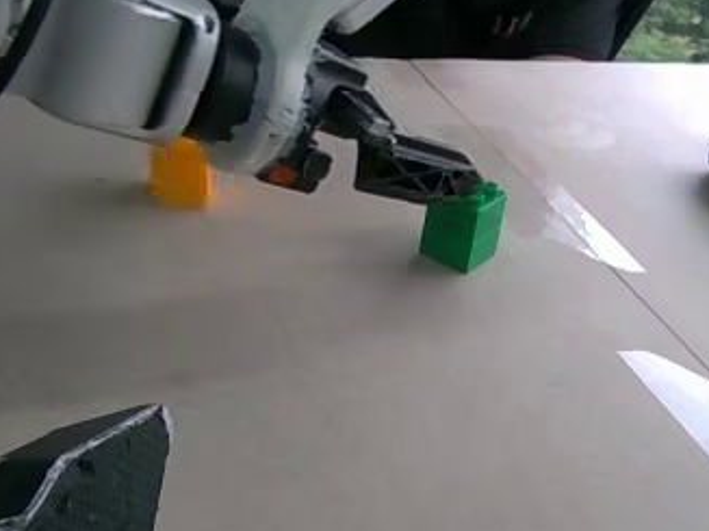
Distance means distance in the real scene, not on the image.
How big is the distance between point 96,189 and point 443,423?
0.808ft

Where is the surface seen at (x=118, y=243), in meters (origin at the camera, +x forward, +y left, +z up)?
(0.437, 0.118, 0.010)

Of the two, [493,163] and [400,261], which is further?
[493,163]

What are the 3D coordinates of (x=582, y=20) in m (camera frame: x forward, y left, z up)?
(0.972, -0.257, 0.275)

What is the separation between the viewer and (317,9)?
1.214 feet

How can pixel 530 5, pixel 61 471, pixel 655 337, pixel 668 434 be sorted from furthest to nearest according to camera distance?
pixel 530 5 > pixel 655 337 > pixel 668 434 > pixel 61 471

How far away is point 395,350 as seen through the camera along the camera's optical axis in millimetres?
390

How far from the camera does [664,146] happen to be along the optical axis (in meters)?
0.667

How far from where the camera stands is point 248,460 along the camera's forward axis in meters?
0.318

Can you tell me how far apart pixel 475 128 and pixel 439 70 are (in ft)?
0.484

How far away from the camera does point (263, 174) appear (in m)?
0.393

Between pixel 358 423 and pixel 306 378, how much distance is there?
34mm

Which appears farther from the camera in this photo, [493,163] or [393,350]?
[493,163]

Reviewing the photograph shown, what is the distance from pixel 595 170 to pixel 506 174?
7.2 cm

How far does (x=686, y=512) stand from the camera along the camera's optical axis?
1.044 ft

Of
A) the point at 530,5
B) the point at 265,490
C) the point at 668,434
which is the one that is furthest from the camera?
the point at 530,5

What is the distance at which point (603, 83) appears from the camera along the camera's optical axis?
801 millimetres

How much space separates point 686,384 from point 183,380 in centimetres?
23.3

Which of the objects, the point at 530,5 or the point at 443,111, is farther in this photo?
the point at 530,5

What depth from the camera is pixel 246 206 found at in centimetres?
49.0

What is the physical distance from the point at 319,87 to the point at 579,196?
24.0 centimetres

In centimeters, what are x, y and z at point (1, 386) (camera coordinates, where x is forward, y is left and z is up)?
(33.9, 13.9, -4.8)

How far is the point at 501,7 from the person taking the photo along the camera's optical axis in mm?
948
